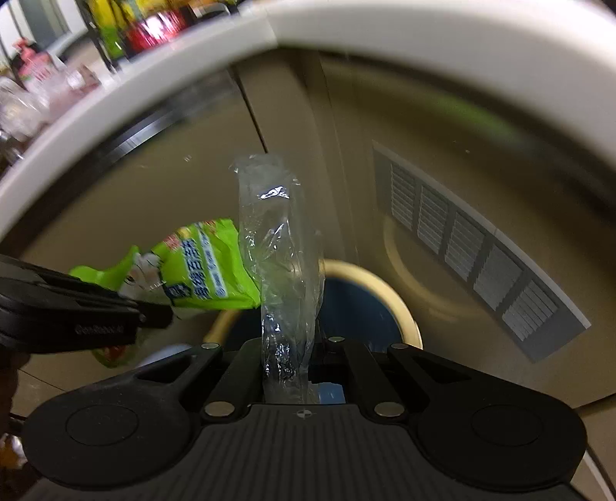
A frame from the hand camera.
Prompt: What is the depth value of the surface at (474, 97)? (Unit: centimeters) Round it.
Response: 11 cm

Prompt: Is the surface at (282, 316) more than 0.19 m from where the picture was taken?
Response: nope

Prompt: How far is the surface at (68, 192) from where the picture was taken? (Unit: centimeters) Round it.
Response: 22 cm

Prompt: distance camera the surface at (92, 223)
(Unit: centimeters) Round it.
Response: 25 cm

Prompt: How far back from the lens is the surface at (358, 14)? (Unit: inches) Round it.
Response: 5 in

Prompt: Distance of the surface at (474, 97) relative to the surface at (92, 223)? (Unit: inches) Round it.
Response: 14 in

